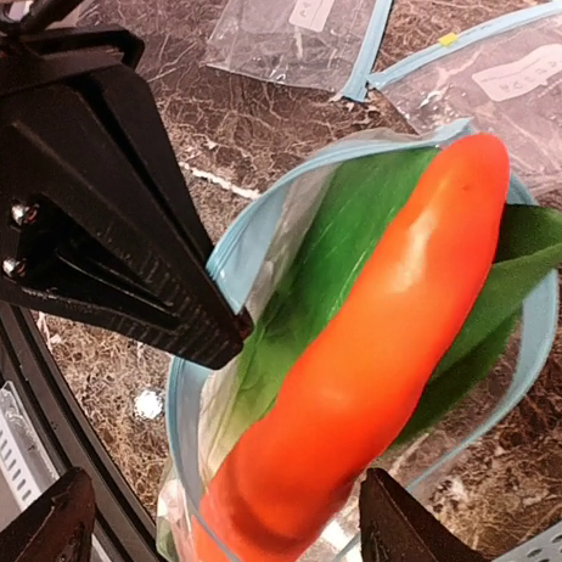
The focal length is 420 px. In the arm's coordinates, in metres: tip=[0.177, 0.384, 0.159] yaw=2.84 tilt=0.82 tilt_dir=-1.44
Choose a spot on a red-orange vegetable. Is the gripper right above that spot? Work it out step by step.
Red-orange vegetable: at (349, 395)
Spot straight below the gripper: (334, 436)
Offset right in the picture ≈ 0.030 m
Offset up in the picture ≈ 0.024 m
Picture right, in the arm's axes = (cos(yaw), sin(yaw)) = (cos(2.84), sin(2.84)) = (-0.955, 0.297)
Picture up, in the arm's axes = (-sin(yaw), cos(yaw)) = (-0.297, -0.955)
Move = offset right · picture right + offset up · picture up = 0.030 · (-0.955, 0.297) + 0.024 · (-0.297, -0.955) = (-0.036, -0.014) m
New position = tip + move = (0.177, 0.384) + (-0.036, -0.014) = (0.141, 0.370) m
Distance to move = √((-0.036)² + (-0.014)²) = 0.039 m
Lined up (within 0.02 m)? 0.039 ≥ 0.02, so no
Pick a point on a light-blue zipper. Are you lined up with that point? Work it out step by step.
Light-blue zipper: at (520, 18)
Spot straight below the gripper: (334, 436)
Offset right in the picture ≈ 0.182 m
Offset up in the picture ≈ 0.272 m
Picture right, in the arm's axes = (cos(yaw), sin(yaw)) = (cos(2.84), sin(2.84)) = (-0.955, 0.297)
Picture up, in the arm's axes = (-sin(yaw), cos(yaw)) = (-0.297, -0.955)
Move = offset right · picture right + offset up · picture up = 0.182 · (-0.955, 0.297) + 0.272 · (-0.297, -0.955) = (-0.255, -0.206) m
New position = tip + move = (0.177, 0.384) + (-0.255, -0.206) = (-0.078, 0.178) m
Distance to move = √((-0.255)² + (-0.206)²) = 0.328 m
Lined up (within 0.02 m)? 0.328 ≥ 0.02, so no
